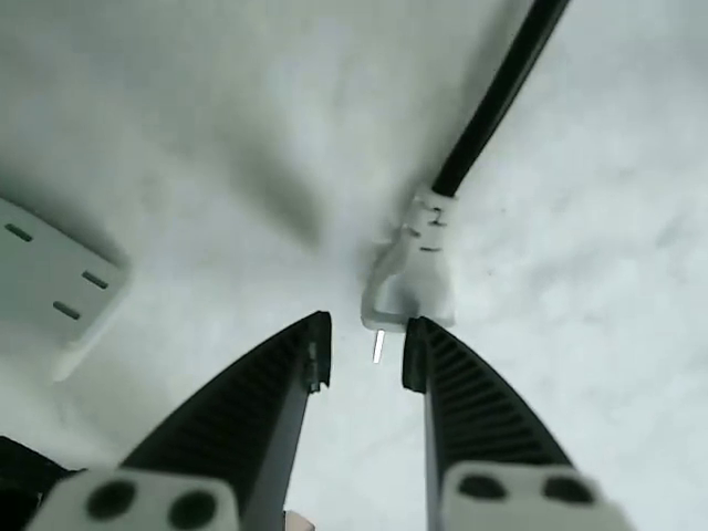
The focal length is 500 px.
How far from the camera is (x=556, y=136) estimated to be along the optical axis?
0.339 ft

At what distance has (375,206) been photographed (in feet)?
0.395

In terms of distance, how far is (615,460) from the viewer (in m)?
0.172

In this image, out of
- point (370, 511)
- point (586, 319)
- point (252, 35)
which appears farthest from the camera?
point (370, 511)

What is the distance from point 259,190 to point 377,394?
8.2 cm

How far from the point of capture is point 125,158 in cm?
12.2

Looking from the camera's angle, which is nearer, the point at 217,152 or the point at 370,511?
the point at 217,152

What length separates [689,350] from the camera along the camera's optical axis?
5.32 inches

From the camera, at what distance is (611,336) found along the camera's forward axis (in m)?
0.136

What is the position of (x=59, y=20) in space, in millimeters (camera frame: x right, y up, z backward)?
(-63, 51, -103)

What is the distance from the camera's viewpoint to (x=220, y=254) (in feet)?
0.452

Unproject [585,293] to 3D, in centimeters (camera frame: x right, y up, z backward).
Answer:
(5.6, -0.7, -12.8)

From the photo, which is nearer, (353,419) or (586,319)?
(586,319)

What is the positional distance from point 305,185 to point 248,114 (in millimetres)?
20

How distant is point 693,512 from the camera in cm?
18.7

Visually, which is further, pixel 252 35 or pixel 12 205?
pixel 12 205

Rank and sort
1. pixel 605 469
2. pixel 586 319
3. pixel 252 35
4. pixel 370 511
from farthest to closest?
pixel 370 511 → pixel 605 469 → pixel 586 319 → pixel 252 35

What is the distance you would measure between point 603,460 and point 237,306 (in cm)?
13.5

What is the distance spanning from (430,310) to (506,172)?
4.3 centimetres

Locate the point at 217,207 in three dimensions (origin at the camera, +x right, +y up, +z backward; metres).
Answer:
(-0.038, 0.015, -0.128)

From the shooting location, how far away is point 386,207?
120 millimetres

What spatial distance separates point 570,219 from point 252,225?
7.8cm

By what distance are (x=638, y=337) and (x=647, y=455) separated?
0.192 ft
